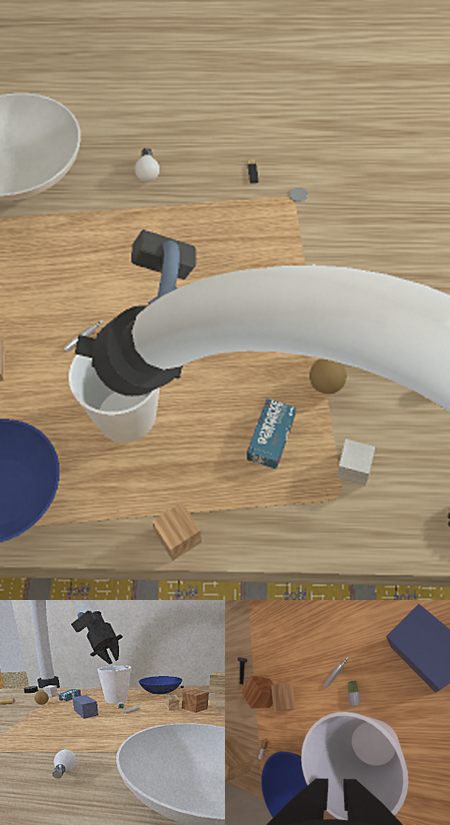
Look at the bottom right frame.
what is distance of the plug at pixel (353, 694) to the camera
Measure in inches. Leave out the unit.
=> 7.9
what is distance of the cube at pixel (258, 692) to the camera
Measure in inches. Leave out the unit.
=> 9.7
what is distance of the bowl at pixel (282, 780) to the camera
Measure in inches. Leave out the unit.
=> 10.8
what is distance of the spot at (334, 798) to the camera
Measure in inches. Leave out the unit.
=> 5.6
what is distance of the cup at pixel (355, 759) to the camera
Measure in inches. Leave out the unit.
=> 8.0
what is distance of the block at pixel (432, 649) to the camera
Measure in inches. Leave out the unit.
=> 5.5
